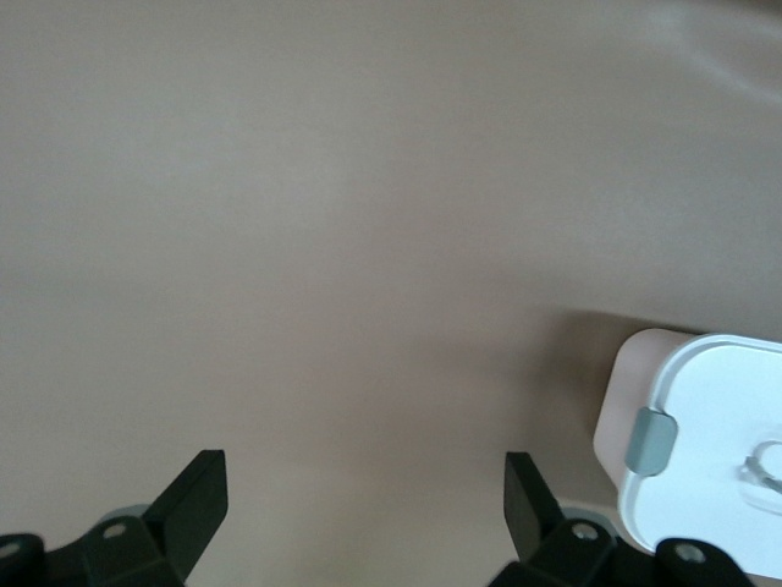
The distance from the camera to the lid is 464 mm.
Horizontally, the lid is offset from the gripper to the right.
